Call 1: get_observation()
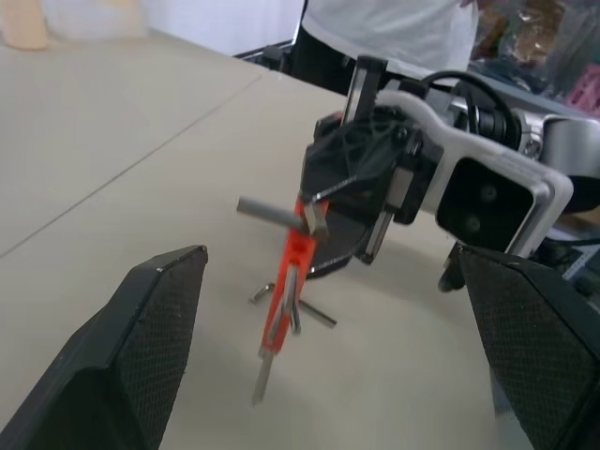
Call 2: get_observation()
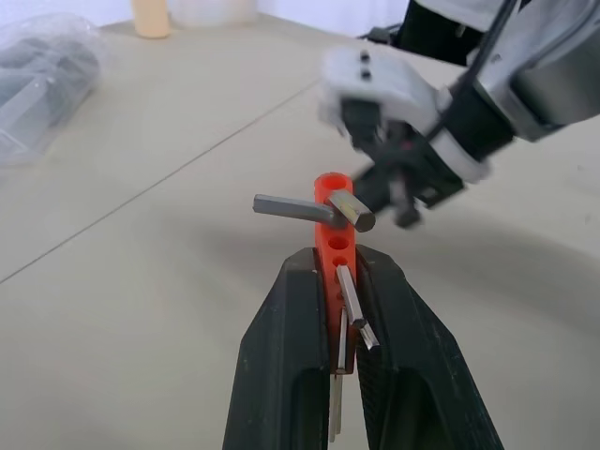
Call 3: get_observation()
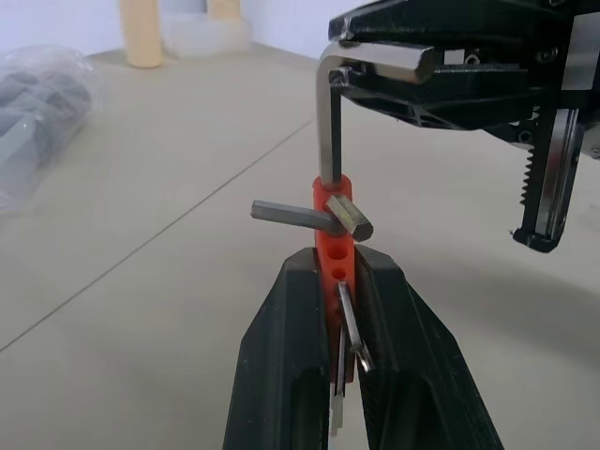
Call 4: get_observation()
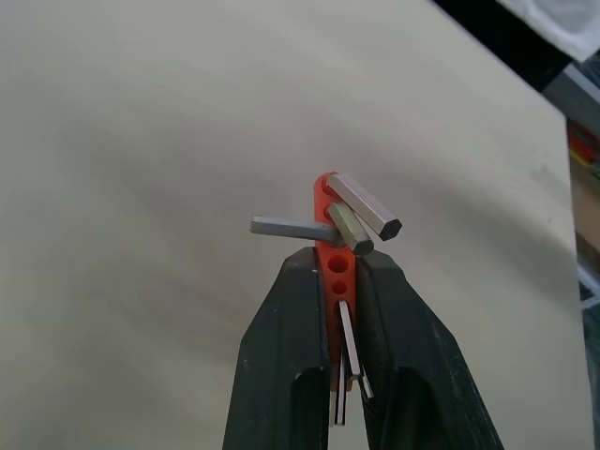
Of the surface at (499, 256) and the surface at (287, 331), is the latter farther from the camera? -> no
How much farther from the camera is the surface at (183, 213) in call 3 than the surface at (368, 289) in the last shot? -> 229 mm
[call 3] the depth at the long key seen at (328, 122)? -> 81 mm
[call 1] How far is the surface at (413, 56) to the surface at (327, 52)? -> 208 mm
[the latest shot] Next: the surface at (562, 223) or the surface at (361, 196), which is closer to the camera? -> the surface at (361, 196)
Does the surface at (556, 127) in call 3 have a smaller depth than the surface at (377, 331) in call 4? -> no
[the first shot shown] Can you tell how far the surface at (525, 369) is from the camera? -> 73 mm
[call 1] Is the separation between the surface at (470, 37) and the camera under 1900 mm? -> yes
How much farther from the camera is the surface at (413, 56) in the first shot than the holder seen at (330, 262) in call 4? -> 790 mm
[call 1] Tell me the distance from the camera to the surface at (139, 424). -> 63 mm
